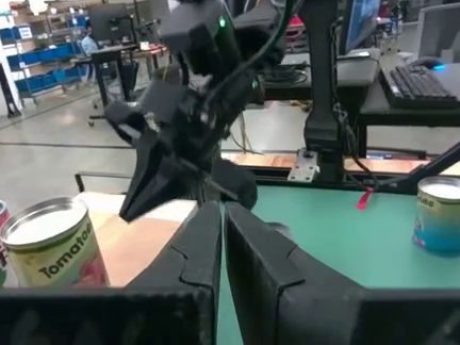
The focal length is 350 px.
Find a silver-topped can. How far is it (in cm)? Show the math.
Location: (446, 195)
Endpoints: (435, 252), (449, 177)
Span in pixels = √((449 - 435)² + (252 - 177)²) = 76 px
Physical span ≈ 11.4 cm
Depth = focal length × physical span / span in pixels = 350 × 11.4 / 76 = 52.5 cm
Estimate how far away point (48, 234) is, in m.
0.262
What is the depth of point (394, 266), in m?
0.501
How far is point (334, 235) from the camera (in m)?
0.584
